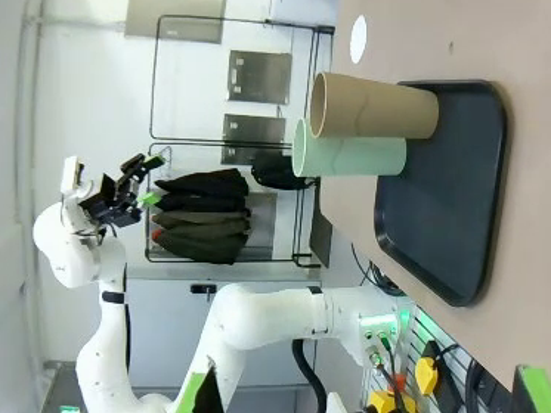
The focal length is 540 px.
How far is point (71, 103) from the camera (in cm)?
388.3
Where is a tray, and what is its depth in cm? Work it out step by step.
Position in the image: (445, 195)
Opposite edges: (425, 285), (455, 81)
Size in the image = √((455 − 425)² + (285 − 81)²) = 206 px
Real size ≈ 26.4 cm
Distance = focal length × real size / size in the image = 540 × 26.4 / 206 = 69.2 cm
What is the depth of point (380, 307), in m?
1.126
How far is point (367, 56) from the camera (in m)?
0.965
